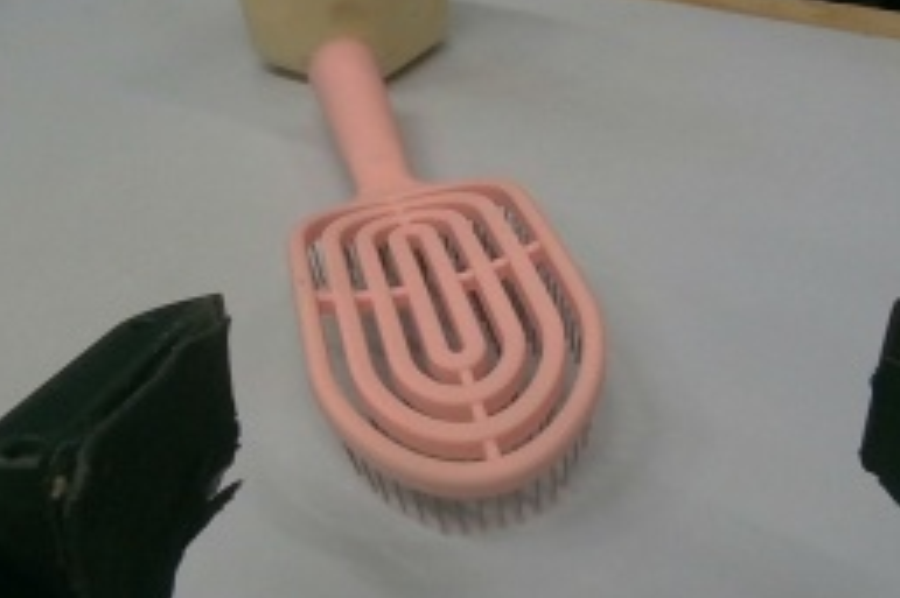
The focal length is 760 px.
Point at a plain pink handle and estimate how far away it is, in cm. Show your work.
Pixel: (344, 78)
Edge pixels: (332, 127), (391, 105)
Size in the image = sqrt((391 - 332)^2 + (127 - 105)^2) = 63 px
Actual size: about 2.4 cm
Distance = focal length * actual size / size in the image = 760 * 2.4 / 63 = 29.0 cm
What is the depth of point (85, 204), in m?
0.300
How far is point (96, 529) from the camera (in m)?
0.064
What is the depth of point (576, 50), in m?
0.394
